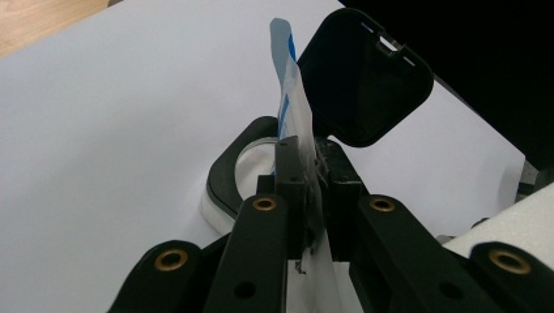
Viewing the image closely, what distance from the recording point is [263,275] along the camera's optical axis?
0.05 metres

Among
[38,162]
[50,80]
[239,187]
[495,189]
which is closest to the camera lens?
[239,187]

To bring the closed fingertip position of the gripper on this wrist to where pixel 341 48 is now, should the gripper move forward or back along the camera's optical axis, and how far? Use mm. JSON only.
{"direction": "forward", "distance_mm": 54}

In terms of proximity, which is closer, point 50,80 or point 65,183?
point 65,183

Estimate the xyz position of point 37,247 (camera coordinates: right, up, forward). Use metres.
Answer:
(-0.168, -0.064, 0.197)

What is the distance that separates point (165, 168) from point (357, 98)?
0.17m

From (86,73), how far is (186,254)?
0.27m

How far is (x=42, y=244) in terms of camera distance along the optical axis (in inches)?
7.82

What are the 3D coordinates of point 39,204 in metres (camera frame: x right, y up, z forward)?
(-0.175, -0.035, 0.207)

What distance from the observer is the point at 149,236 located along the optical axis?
222mm

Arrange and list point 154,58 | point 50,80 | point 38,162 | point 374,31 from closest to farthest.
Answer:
point 374,31 → point 38,162 → point 50,80 → point 154,58

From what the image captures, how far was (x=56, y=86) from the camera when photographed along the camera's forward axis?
0.800 ft

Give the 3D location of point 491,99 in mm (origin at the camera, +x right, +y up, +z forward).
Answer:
(377, 100, 494)

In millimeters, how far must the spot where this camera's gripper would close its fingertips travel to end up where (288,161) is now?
19

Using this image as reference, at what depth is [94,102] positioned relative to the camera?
9.79 inches

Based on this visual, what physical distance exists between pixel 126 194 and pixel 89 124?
71 mm

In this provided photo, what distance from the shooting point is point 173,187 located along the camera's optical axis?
0.793ft

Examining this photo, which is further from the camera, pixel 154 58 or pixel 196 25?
pixel 196 25

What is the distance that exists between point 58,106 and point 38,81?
2.9 cm

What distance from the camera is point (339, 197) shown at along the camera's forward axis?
0.08 m

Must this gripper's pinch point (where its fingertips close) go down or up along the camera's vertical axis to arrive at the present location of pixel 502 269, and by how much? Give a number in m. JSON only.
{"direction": "down", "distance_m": 0.021}

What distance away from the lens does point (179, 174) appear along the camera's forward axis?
24.7 cm

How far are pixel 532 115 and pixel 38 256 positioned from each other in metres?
0.67

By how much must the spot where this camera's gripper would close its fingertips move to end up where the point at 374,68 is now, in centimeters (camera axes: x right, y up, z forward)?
(4.6, 5.3, 5.2)

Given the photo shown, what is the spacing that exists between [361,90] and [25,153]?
0.829 feet

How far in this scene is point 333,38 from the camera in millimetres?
164
